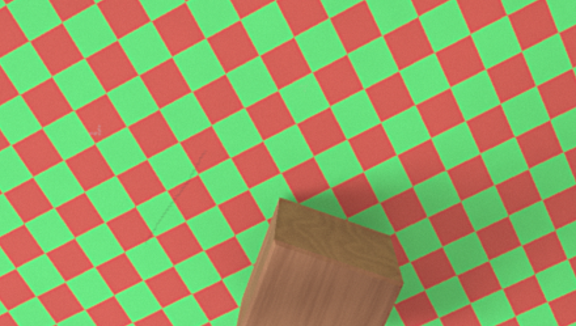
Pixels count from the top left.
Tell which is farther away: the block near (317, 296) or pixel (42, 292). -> pixel (42, 292)
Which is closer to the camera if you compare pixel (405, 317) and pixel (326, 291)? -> pixel (326, 291)
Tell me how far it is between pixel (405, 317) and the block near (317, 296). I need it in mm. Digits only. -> 51
